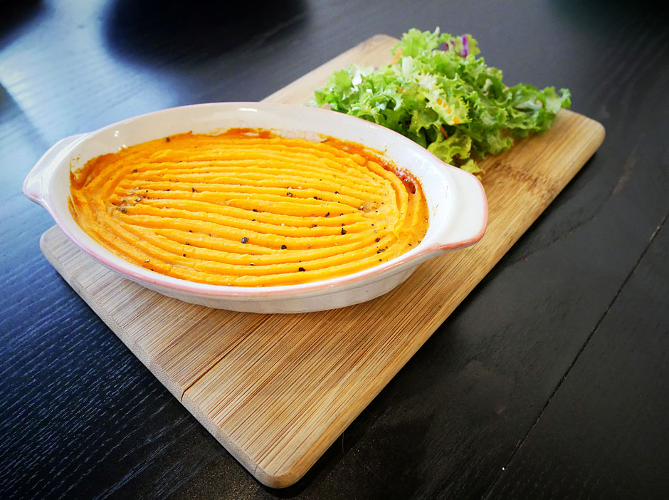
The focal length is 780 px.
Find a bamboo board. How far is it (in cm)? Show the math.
Location: (318, 351)
Edges: (173, 394), (600, 142)
Span in the image = √((600 - 173)² + (394 - 142)²) = 496 px
Actual span ≈ 24.2 cm
Distance = focal length · actual span / span in the image = 780 · 24.2 / 496 = 38.1 cm
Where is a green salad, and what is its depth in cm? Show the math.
Location: (443, 98)
Edges: (328, 79), (554, 117)
Span in the image = √((554 - 328)² + (117 - 79)²) = 229 px
Actual span ≈ 14.1 cm
Distance = focal length · actual span / span in the image = 780 · 14.1 / 229 = 48.0 cm
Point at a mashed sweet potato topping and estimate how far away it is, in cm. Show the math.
Location: (248, 209)
Edges: (69, 200), (425, 214)
Span in the image = √((425 - 69)² + (214 - 200)²) = 356 px
Actual span ≈ 18.9 cm
Distance = focal length · actual span / span in the image = 780 · 18.9 / 356 = 41.4 cm
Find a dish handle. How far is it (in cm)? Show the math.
Location: (466, 212)
Edges: (459, 248), (471, 174)
Span in the image = √((471 - 459)² + (248 - 174)²) = 75 px
Actual span ≈ 3.4 cm
Distance = focal length · actual span / span in the image = 780 · 3.4 / 75 = 35.4 cm
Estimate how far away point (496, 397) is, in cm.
36.4
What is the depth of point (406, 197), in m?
0.407
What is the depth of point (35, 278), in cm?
42.9
